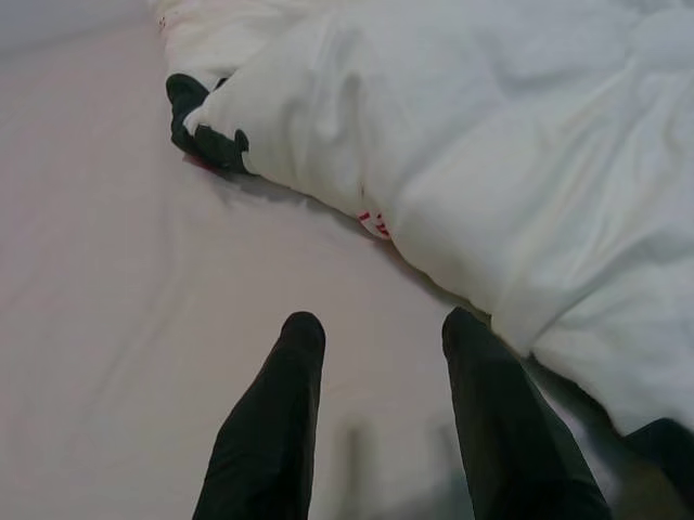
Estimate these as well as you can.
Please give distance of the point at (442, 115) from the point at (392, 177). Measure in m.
roughly 0.040 m
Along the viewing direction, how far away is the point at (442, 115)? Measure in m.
roughly 0.223 m
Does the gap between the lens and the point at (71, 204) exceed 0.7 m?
no
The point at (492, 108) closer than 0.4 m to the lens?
yes
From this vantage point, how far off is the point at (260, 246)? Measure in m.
roughly 0.313 m
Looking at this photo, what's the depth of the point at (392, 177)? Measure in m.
roughly 0.235 m
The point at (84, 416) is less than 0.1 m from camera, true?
no
